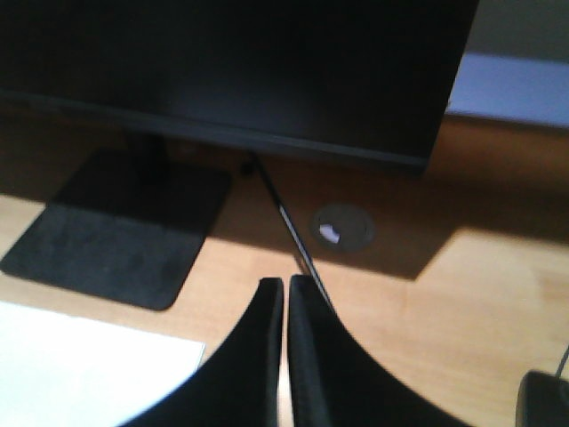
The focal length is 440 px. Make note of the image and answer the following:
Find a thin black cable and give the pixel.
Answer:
(285, 217)

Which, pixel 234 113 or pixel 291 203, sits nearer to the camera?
pixel 234 113

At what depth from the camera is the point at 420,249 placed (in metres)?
0.448

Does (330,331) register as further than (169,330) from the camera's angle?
No

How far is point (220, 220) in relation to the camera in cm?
46.8

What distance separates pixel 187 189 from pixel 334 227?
0.170 meters

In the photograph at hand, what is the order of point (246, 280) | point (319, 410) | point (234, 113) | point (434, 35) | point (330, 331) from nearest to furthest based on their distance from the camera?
point (319, 410) < point (330, 331) < point (434, 35) < point (234, 113) < point (246, 280)

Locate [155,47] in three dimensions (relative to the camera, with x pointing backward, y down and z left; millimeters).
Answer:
(-285, -97, 83)

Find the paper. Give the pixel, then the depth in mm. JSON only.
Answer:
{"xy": [79, 365], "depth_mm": 350}

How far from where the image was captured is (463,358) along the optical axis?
14.21 inches

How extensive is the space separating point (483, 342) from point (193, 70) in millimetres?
316

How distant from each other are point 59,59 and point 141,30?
0.080 metres

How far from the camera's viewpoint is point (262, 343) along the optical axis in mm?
80

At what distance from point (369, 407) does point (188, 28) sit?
255 mm

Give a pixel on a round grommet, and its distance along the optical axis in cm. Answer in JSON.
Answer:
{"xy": [341, 226], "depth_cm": 46.6}

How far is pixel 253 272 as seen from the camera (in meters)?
0.417

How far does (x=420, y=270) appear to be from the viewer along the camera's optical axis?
16.84 inches

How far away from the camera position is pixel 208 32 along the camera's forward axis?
0.266 metres

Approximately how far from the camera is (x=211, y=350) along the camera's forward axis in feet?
1.171

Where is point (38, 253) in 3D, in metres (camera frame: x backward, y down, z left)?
(-0.428, 0.053, 0.236)
